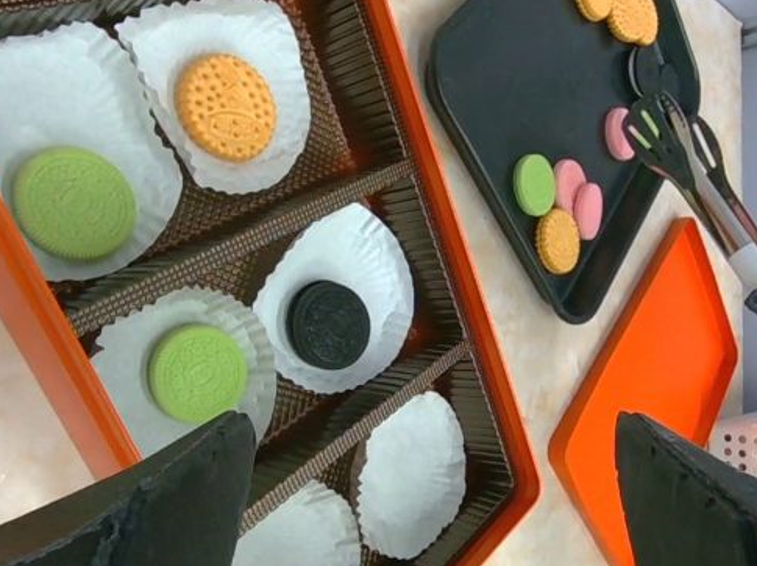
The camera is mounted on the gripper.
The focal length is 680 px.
Operator: Were the green cookie at 72,203 and the orange cookie at 223,97 swapped, would the camera then see the green cookie at 72,203 to the left or right of the orange cookie at 223,97?
Robot: right
Operator: Suppose the photo is turned upside down. Does the green cookie at 72,203 end up nearer the top than the orange cookie at 223,97?
Robot: yes
Operator: To pan the camera from the orange cookie at 223,97 toward the green cookie at 72,203, which way should it turn, left or right?
Robot: left
Operator: Counting pixel rows from the top of the image, which of the green cookie at 72,203 or the orange cookie at 223,97 has the lower row index?
Robot: the orange cookie
